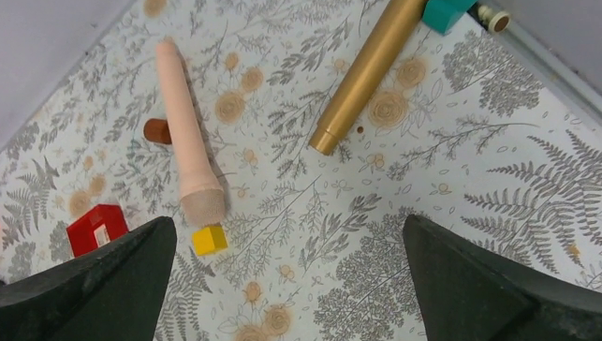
For this image, determine the depth of point <550, 5>.
A) 0.663 m B) 0.471 m C) 0.335 m
Answer: C)
In the actual world, point <386, 141> is how far from point <388, 20>?
A) 0.113 m B) 0.024 m C) 0.011 m D) 0.052 m
Answer: A)
Does point <504, 69> appear closer to the camera than point <30, 71> in this picture?
A) No B) Yes
Answer: B)
